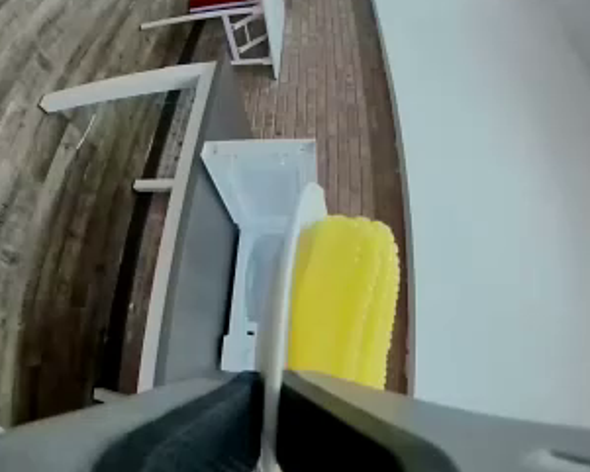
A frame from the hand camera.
Q: How far away does point (473,2) sit from the point where this was shot?
Options: 281.9 in | 141.1 in | 70.6 in
A: 70.6 in
Q: which is deeper point (210,320) or the corn located at (344,300)
Options: point (210,320) | the corn located at (344,300)
A: point (210,320)
Q: From where this photo was taken, how far away is point (216,228)?
Options: 29.7 in | 16.1 in
A: 29.7 in
Q: Which has the larger distance to the camera, point (77,277) or point (410,427)?
Options: point (77,277) | point (410,427)
A: point (77,277)
Q: Out of point (73,32) and point (540,263), which is closer in?
Options: point (540,263) | point (73,32)
A: point (73,32)
Q: I'd like to know the distance between the corn located at (344,300) and point (210,320).
Options: 26.5 in | 16.1 in
A: 26.5 in
